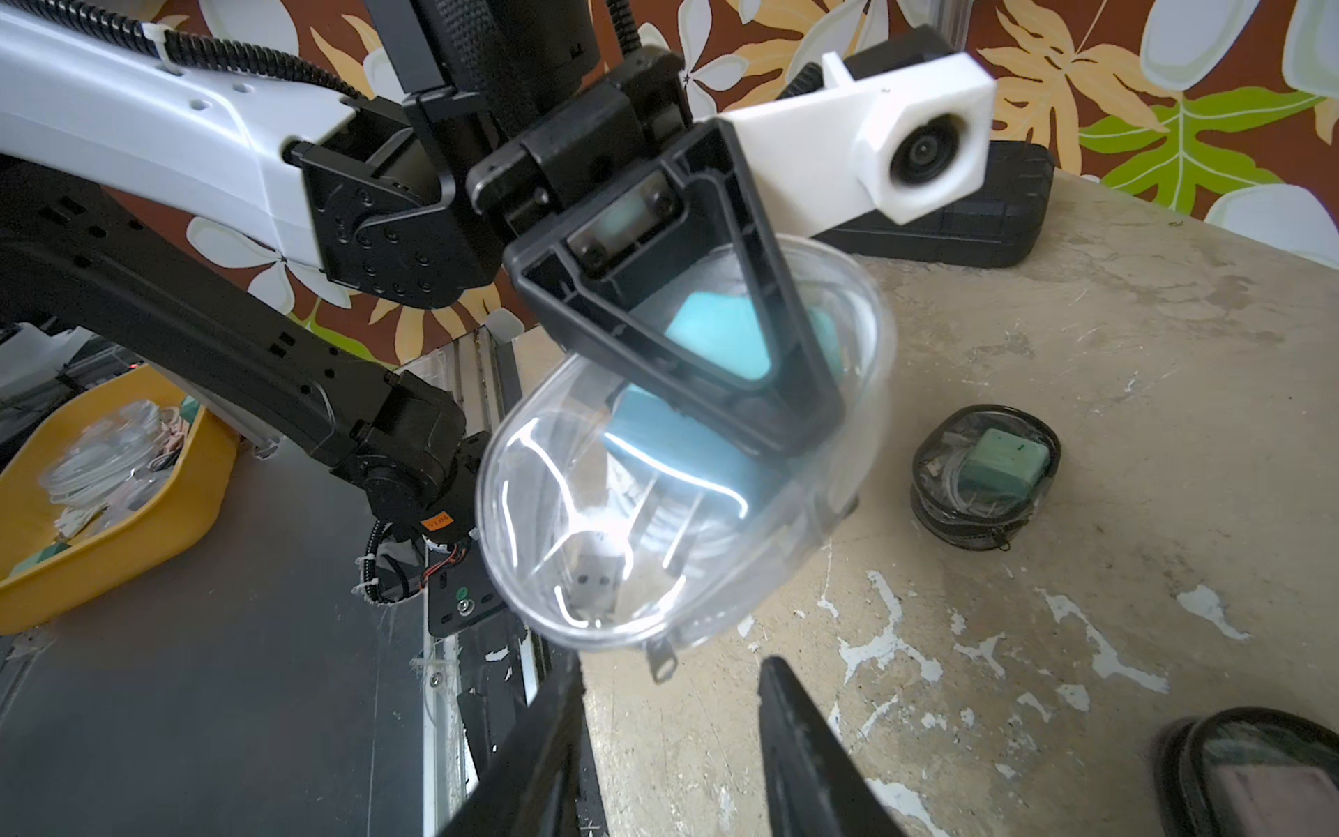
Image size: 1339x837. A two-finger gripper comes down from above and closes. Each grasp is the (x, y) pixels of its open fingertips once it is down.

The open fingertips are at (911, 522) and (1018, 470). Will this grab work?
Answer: No

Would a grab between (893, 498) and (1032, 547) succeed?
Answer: Yes

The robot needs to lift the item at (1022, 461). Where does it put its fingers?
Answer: [[909, 460], [1029, 536]]

